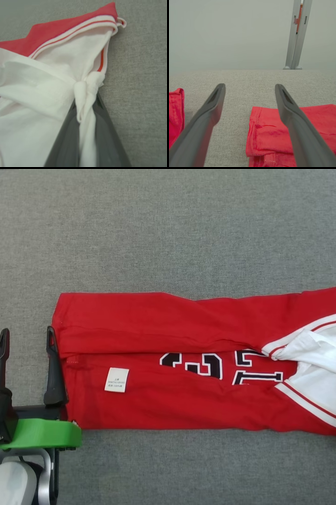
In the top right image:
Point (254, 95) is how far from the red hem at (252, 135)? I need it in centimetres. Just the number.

12.6

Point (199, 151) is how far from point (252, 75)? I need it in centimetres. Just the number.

32.1

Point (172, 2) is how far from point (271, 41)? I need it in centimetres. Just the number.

51.2

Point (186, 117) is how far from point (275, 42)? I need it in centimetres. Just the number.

55.7

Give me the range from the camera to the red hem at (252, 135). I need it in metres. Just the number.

0.168

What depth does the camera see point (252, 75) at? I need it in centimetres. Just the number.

37.5

